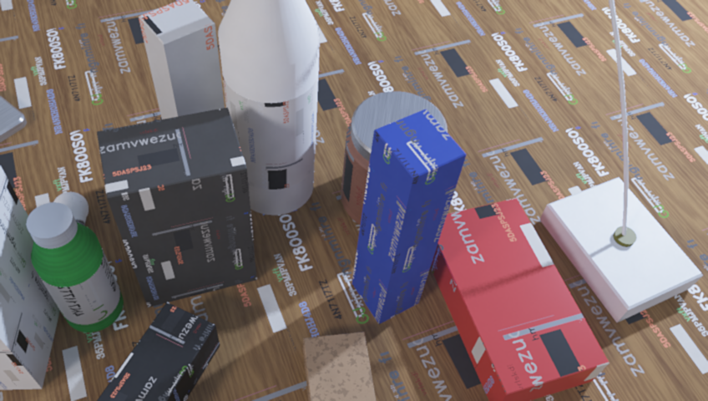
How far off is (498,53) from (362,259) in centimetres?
37.0

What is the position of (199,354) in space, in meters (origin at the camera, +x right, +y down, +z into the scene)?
(-0.118, 0.117, 0.511)

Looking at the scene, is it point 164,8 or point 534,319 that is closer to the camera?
point 164,8

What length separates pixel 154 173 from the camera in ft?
1.498

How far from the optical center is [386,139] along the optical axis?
428mm

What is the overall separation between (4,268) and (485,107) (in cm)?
49.8

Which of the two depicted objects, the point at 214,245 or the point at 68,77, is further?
the point at 68,77

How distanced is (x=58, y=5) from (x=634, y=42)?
692mm

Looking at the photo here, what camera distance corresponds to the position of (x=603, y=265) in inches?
23.40

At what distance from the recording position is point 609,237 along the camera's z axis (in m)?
0.613

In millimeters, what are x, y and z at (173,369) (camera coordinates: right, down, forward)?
(-134, 125, 497)

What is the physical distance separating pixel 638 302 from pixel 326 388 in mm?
277

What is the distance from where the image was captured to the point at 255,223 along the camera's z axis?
627 millimetres

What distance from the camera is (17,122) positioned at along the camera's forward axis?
66.3 centimetres

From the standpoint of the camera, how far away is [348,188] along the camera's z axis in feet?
1.991

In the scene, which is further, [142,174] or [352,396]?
[352,396]

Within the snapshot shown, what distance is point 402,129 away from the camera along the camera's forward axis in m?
0.434
